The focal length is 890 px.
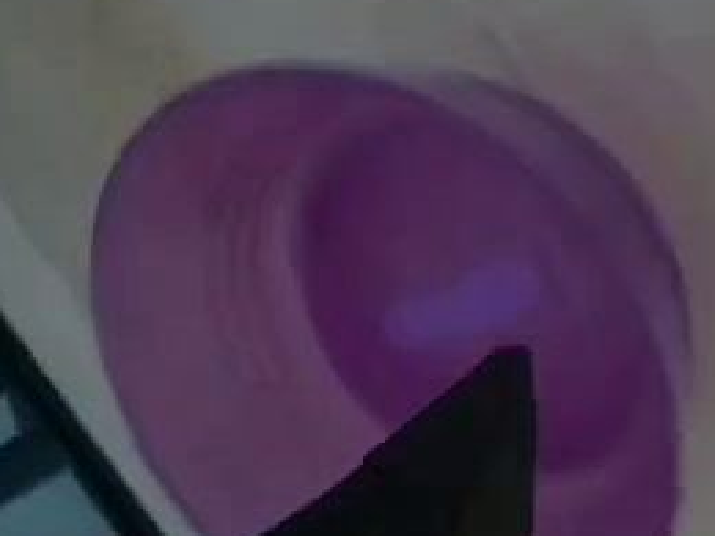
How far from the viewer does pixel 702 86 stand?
151mm

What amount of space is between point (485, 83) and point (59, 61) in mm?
122

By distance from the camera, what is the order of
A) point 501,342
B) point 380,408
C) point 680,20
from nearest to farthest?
point 680,20 → point 501,342 → point 380,408

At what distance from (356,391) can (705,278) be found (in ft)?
0.29

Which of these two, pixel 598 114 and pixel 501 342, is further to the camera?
pixel 501 342

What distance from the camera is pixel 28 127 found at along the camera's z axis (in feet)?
0.86

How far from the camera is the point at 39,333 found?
0.30 m

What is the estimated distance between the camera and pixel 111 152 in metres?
0.25

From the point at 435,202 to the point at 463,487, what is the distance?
0.12 metres

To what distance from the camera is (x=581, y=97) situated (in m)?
0.17

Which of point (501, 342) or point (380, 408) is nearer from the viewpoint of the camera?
point (501, 342)

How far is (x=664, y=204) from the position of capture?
16.4cm

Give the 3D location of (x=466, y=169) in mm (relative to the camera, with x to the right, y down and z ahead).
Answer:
(22, -20, 182)

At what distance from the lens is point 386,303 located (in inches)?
8.08

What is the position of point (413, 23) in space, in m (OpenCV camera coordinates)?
(0.012, -0.050, 0.181)

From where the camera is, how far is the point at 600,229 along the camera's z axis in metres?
0.17

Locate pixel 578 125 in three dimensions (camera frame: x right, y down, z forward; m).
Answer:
(0.043, -0.028, 0.169)

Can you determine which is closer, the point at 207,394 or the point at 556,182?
the point at 556,182

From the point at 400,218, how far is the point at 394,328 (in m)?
0.03

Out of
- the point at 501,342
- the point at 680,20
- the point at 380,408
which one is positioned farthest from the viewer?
the point at 380,408

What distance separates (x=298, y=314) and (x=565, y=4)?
0.316ft

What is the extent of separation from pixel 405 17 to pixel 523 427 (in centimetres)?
11.7

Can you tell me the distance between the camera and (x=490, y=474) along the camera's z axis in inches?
2.86
